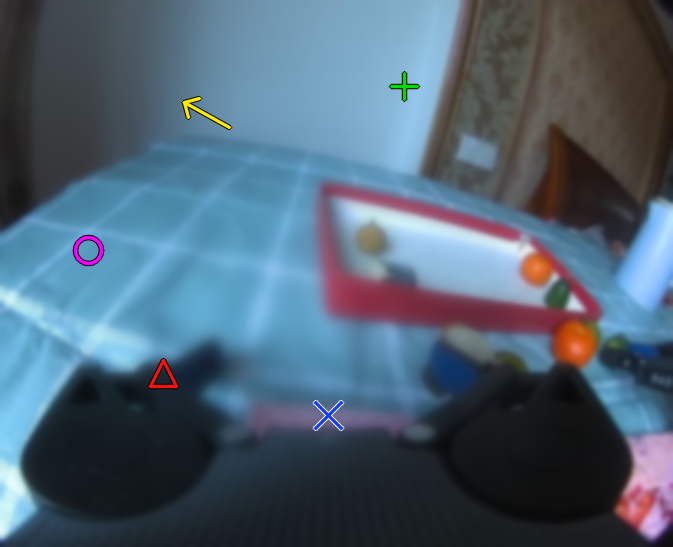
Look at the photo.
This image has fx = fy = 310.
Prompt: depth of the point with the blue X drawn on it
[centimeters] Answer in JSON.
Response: {"value_cm": 13.3}

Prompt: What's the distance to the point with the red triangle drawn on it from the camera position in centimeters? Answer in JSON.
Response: {"value_cm": 8.2}

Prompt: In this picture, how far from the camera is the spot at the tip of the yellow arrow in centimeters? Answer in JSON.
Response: {"value_cm": 69.7}

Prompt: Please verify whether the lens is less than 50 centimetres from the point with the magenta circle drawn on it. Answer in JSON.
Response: {"value": true}

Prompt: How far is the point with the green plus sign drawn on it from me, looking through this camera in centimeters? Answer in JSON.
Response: {"value_cm": 82.0}

